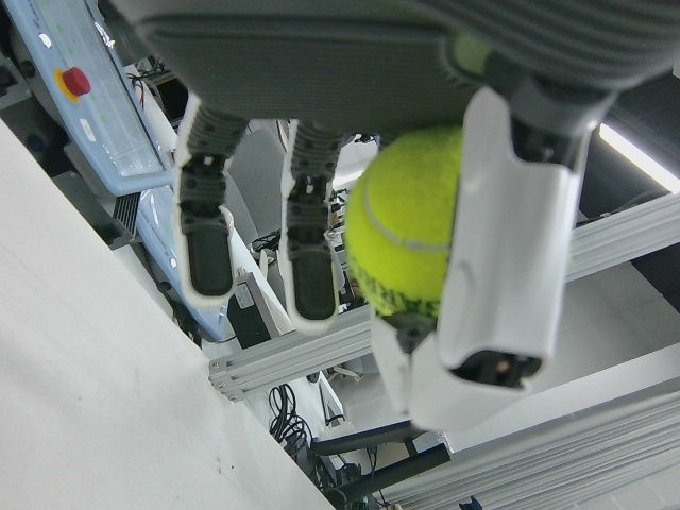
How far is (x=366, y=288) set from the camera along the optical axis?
0.383 ft

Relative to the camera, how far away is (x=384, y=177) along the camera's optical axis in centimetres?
10.7

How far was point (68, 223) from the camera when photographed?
56.6 cm

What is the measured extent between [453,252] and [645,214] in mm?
721

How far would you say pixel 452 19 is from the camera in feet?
0.21

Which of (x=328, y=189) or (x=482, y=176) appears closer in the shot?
(x=482, y=176)

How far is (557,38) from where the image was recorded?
0.06 metres

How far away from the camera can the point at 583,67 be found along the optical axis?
6.4 cm

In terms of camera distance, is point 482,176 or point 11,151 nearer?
point 482,176

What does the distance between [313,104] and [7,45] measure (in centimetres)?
69.0

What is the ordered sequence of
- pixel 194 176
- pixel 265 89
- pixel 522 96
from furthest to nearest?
1. pixel 194 176
2. pixel 265 89
3. pixel 522 96

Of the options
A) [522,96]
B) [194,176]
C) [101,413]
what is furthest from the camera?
[101,413]

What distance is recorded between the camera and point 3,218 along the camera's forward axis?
1.532ft

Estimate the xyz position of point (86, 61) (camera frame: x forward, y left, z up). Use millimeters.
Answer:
(665, 346, 260)

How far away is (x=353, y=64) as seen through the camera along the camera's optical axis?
0.09m

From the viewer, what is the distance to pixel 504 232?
0.08m

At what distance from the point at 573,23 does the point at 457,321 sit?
0.151 feet

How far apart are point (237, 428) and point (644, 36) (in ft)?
2.82

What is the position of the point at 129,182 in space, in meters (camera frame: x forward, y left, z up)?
(0.676, 0.292, 0.097)

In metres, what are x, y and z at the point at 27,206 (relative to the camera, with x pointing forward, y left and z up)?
(0.507, 0.325, 0.048)

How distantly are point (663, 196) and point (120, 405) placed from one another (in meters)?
0.75

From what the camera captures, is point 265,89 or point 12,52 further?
point 12,52

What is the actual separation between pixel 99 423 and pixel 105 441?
0.76 inches
